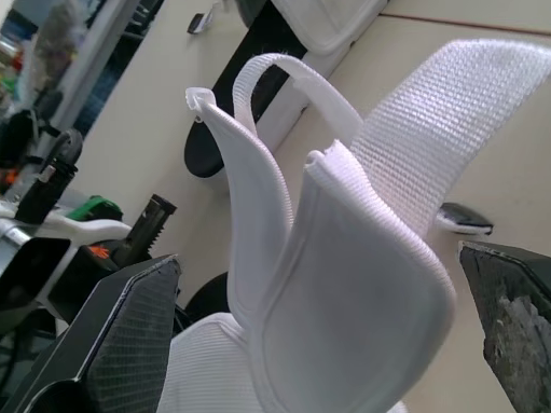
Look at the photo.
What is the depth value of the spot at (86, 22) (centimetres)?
119.4 centimetres

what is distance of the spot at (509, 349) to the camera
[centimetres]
7.7 centimetres

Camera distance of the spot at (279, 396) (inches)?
4.4 inches

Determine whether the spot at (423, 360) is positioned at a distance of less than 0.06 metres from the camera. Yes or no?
no

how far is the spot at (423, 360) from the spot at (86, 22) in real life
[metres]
1.351 metres

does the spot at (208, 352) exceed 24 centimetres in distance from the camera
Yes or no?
no

